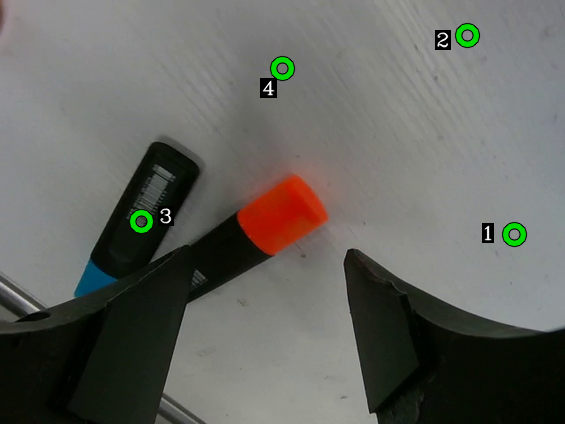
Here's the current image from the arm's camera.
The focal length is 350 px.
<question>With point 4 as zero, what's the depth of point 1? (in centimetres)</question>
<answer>2.4</answer>
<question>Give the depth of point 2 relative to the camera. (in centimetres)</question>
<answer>12.3</answer>
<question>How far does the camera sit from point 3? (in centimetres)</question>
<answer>16.0</answer>
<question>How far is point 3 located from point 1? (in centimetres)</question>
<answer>17.3</answer>
